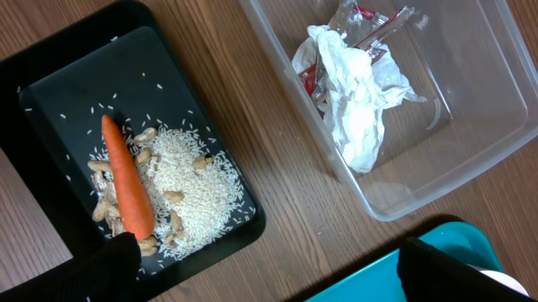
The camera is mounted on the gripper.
Would the horizontal pixel coordinate of the centre be smaller than that of the teal tray seen at (372, 284)?
yes
The black tray seen at (85, 65) would vanish from the frame earliest under a pan in which direction, left or right?
right
